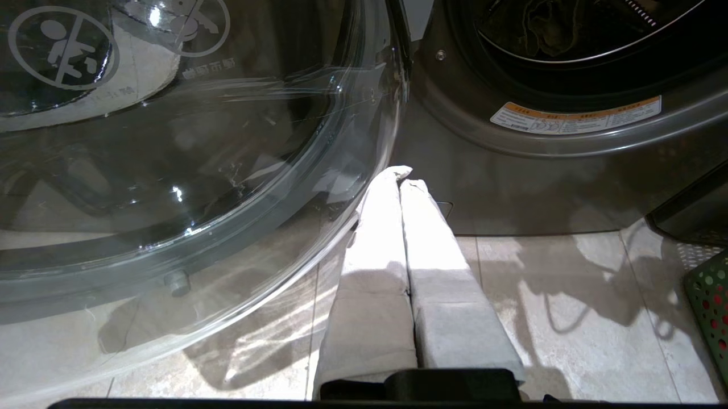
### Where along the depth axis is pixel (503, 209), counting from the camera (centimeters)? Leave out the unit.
68.9

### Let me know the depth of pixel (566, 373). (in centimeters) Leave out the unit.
67.1

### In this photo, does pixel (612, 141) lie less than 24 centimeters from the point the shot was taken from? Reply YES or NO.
NO

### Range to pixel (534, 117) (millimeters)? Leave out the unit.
529

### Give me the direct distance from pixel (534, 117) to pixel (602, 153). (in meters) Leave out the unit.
0.125

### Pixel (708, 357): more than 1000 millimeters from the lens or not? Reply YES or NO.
NO

